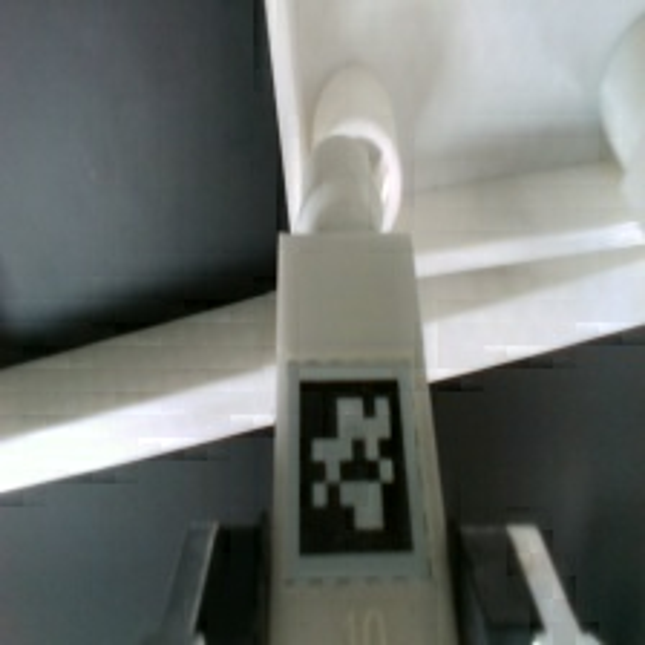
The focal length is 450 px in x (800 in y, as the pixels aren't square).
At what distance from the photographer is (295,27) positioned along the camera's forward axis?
0.171 metres

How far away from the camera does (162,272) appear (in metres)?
0.217

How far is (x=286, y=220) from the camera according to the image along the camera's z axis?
0.680 feet

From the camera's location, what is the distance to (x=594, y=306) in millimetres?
189

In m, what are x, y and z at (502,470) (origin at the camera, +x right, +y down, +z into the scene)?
(0.106, 0.052, 0.275)

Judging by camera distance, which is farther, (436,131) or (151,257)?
(151,257)

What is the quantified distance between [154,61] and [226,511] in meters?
0.165

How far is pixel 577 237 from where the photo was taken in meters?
0.178

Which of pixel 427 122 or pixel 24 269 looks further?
pixel 24 269

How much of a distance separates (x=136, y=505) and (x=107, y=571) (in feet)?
0.167

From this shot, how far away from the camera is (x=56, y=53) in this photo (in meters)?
0.177

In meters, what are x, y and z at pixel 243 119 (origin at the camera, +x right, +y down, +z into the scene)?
(-0.035, -0.046, 0.189)

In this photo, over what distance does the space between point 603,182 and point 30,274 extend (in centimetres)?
25.6

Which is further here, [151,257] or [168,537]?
[168,537]

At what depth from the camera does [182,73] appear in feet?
0.594

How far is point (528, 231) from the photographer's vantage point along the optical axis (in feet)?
0.600

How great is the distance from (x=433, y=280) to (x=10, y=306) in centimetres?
20.2

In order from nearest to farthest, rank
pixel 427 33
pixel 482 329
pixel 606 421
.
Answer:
pixel 427 33
pixel 482 329
pixel 606 421

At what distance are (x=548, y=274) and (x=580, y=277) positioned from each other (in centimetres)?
1.2

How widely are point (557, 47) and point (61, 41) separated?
0.191 m

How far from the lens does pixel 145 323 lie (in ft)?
0.749

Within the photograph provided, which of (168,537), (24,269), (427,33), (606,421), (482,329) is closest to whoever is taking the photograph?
(427,33)

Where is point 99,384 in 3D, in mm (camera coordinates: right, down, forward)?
(-108, 18, 217)
